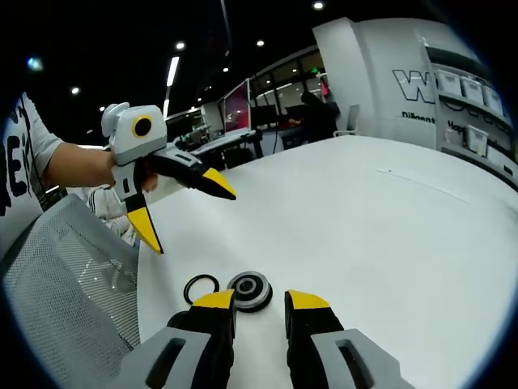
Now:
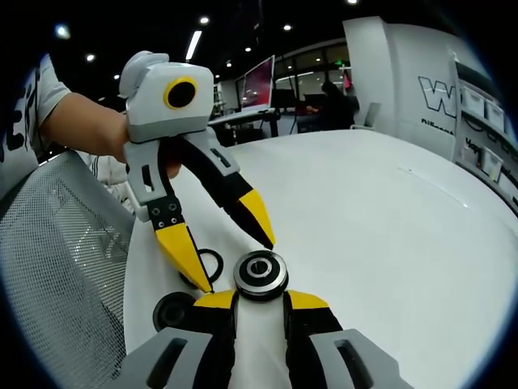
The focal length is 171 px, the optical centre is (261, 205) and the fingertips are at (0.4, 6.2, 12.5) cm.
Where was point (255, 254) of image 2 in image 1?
[243, 275]
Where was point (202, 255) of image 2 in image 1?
[201, 280]
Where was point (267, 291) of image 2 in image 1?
[253, 304]
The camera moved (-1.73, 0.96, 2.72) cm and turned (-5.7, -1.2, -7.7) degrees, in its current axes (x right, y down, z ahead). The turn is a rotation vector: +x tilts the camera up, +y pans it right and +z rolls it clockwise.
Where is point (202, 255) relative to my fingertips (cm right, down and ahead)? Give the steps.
Match in image 1: (201, 280)
Lens distortion: too large to triangulate
Estimated depth ~ 16.6 cm
Right of the camera ~ -6.1 cm
Down from the camera ~ 5.3 cm
From the fingertips = (right, down, depth) - fingertips = (-6.1, 5.3, 16.6) - (0.4, 6.2, 12.5) = (-6.5, -0.9, 4.1) cm
If I closed now, would that point be between the fingertips? no
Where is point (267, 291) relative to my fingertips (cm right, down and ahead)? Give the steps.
Match in image 1: (253, 304)
Lens distortion: too large to triangulate
Estimated depth ~ 11.2 cm
Right of the camera ~ 0.5 cm
Down from the camera ~ 6.2 cm
From the fingertips = (right, down, depth) - fingertips = (0.5, 6.2, 11.2) - (0.4, 6.2, 12.5) = (0.1, 0.0, -1.3) cm
If I closed now, would that point be between the fingertips? yes
